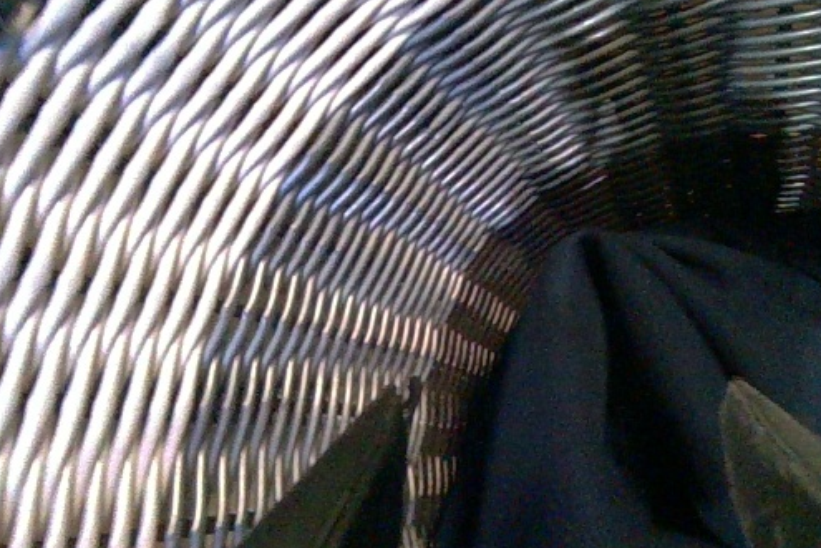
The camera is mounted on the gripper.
Prompt: Left or right: where is the basket near column 214, row 176 relative to the jaws?
Response: Left

Prompt: Camera-to-basket near column 214, row 176 range (mm)?
Response: ~197 mm

